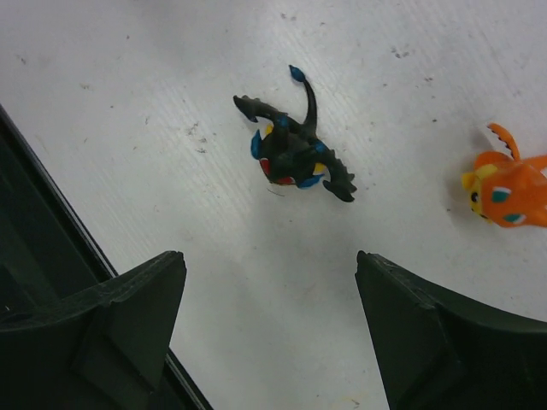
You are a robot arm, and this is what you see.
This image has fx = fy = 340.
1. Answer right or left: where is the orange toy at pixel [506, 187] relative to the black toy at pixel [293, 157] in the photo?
right
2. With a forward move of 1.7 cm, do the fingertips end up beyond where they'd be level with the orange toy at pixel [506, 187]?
no
